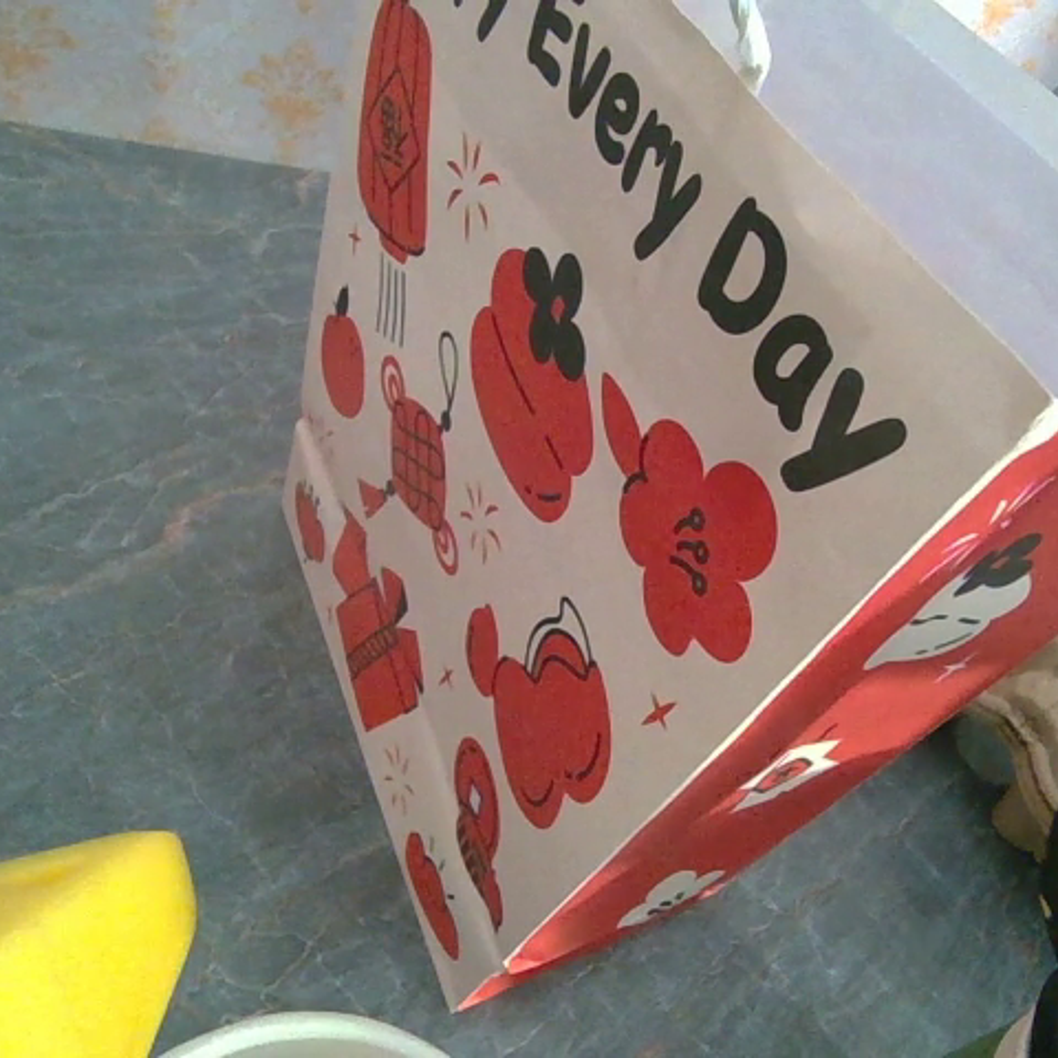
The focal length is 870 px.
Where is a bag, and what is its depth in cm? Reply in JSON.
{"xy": [713, 450], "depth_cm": 13.3}
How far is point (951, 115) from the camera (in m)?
0.205
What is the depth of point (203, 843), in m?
0.274
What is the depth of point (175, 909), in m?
0.093
